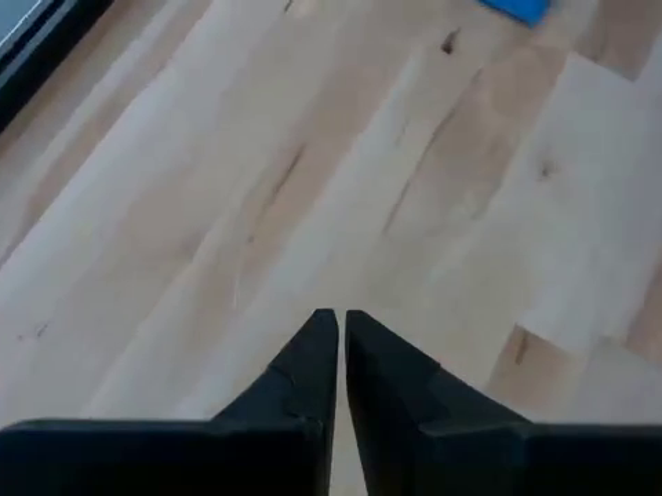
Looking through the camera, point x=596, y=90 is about 29.8 centimeters away.
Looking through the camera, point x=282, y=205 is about 26.0 centimeters away.
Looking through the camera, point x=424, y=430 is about 5.7 centimeters away.
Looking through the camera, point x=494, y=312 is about 25.6 centimeters away.
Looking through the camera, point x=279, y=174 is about 26.5 centimeters away.
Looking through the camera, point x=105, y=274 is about 24.1 centimeters away.
